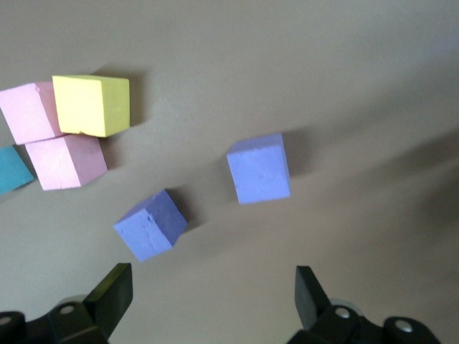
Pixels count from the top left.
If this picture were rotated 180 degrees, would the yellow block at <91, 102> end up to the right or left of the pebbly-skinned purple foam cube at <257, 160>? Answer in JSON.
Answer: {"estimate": "right"}
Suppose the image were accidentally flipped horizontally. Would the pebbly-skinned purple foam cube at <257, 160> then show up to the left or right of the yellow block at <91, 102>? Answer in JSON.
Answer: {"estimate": "left"}
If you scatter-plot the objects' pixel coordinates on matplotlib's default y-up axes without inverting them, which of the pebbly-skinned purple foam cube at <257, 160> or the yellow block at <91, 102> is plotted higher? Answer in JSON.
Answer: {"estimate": "the pebbly-skinned purple foam cube"}
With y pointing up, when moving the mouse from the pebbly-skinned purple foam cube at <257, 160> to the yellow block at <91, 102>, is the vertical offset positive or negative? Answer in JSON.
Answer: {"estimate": "positive"}
